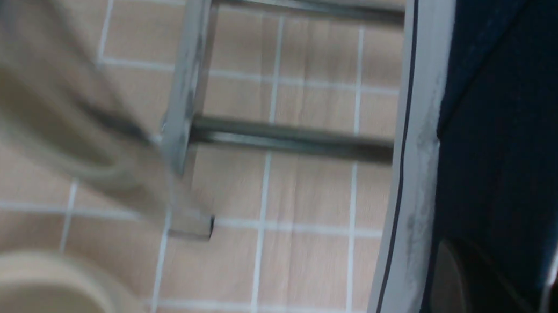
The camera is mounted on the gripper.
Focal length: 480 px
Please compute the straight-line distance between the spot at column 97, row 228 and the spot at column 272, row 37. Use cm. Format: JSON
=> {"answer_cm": 15.2}
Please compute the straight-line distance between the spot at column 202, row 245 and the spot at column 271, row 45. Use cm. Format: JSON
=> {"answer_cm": 12.9}
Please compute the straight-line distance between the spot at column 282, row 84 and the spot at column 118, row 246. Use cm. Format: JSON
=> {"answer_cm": 13.2}
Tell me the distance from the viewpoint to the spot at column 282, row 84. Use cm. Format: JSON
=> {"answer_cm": 29.7}
